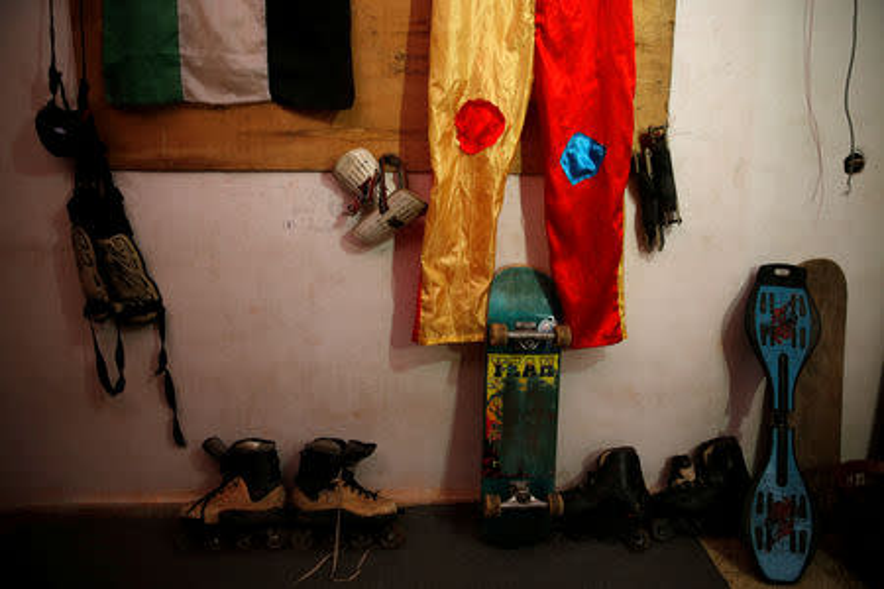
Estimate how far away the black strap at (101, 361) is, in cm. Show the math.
Edges: (96, 324), (105, 392)
True span: about 25.9 cm
Span in pixels = sqrt((105 - 96)^2 + (392 - 324)^2) = 69 px
Focal length: about 430 px
Depth = focal length * true span / span in pixels = 430 * 25.9 / 69 = 161.4 cm
